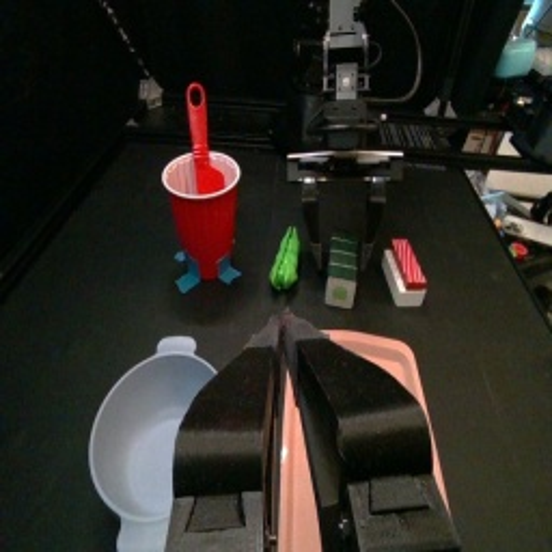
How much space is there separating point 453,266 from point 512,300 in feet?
0.272

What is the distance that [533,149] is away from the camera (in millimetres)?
735

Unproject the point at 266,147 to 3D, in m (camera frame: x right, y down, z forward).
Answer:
(-0.023, -0.209, 0.721)

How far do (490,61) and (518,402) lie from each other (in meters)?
0.699

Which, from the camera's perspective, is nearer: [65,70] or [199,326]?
[199,326]

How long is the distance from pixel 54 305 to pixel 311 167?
14.11 inches

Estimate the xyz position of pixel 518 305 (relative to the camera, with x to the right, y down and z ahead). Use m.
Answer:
(0.336, 0.028, 0.466)

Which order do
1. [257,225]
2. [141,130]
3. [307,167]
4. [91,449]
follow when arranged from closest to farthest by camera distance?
[91,449]
[307,167]
[257,225]
[141,130]

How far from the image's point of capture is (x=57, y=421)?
0.348m

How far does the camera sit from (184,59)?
34.24 inches

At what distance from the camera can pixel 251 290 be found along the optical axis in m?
0.468

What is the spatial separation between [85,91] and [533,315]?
85.0cm

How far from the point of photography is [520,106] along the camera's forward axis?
32.13 inches

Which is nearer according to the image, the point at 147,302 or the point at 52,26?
the point at 147,302

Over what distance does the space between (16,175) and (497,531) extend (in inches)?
29.55

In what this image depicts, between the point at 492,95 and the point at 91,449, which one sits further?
the point at 492,95

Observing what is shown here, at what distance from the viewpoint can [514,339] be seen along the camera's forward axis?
42.9 centimetres

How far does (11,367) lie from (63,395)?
7.7 centimetres

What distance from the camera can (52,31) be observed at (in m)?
0.605

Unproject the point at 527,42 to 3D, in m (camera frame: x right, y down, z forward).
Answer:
(0.608, -0.432, 0.815)

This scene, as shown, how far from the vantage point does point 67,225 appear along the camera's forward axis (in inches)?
21.37

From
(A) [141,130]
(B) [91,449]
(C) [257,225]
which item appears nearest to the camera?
(B) [91,449]

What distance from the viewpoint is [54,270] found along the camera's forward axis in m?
0.480
